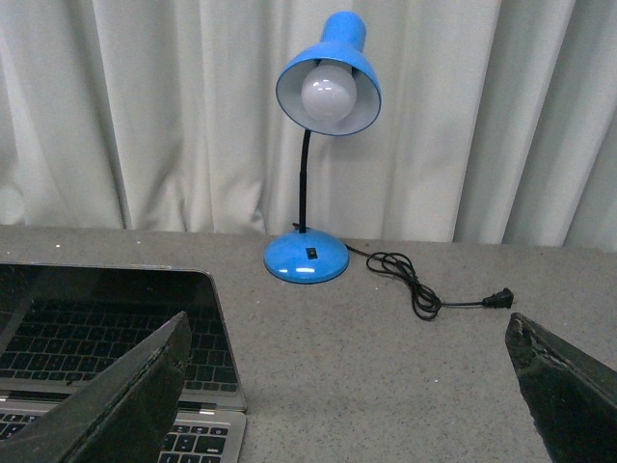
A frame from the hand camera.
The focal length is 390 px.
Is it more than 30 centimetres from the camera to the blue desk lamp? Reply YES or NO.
YES
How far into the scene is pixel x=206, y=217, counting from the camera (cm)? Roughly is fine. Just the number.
72
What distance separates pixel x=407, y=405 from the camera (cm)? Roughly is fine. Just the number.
40
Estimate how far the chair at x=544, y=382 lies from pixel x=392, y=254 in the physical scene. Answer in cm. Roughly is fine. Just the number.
not in the image
